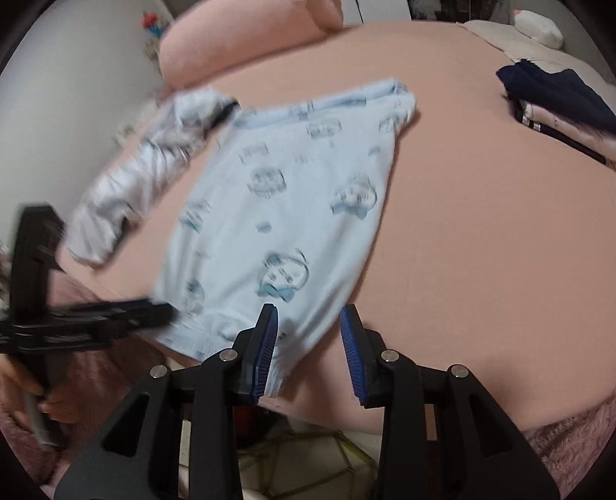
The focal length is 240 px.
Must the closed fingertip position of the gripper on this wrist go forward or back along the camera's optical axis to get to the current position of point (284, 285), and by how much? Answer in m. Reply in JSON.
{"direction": "forward", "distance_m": 0.035}

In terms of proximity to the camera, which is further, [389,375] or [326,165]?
[326,165]

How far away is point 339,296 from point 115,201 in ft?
1.230

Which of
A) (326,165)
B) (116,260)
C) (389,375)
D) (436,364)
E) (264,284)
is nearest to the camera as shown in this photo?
(389,375)

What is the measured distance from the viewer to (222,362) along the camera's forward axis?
0.076 meters

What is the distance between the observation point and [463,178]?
0.176m

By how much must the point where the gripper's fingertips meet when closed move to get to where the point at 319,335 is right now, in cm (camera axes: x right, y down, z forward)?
(0.7, 1.5, 1.7)

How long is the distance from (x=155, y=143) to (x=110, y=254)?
0.214 metres

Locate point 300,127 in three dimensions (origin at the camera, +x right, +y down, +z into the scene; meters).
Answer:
(-0.008, -0.159, 0.267)

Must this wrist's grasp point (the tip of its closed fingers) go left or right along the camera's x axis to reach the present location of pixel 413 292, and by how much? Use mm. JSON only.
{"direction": "right", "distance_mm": 70}

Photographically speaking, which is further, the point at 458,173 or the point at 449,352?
the point at 458,173

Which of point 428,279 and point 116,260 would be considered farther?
point 116,260

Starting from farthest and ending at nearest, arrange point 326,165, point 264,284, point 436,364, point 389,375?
point 326,165 > point 264,284 > point 436,364 > point 389,375

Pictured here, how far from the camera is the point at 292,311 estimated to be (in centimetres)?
15.2

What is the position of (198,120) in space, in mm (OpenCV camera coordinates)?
(-200, -246, 354)

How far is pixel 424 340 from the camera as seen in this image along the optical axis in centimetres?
13.1

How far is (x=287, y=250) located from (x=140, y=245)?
0.246 metres

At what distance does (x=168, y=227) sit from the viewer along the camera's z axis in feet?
0.893

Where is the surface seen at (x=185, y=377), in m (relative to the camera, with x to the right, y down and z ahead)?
(-0.044, 0.044, 0.069)

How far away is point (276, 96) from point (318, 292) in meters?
0.389

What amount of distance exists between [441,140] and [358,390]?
249 millimetres

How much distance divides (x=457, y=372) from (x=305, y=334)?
97 millimetres

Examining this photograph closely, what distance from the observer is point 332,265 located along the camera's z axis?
16.2cm

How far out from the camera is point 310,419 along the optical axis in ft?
0.421

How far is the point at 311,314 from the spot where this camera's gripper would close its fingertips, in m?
0.018

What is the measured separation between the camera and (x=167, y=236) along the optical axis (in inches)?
10.41

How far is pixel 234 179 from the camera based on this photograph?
257 millimetres
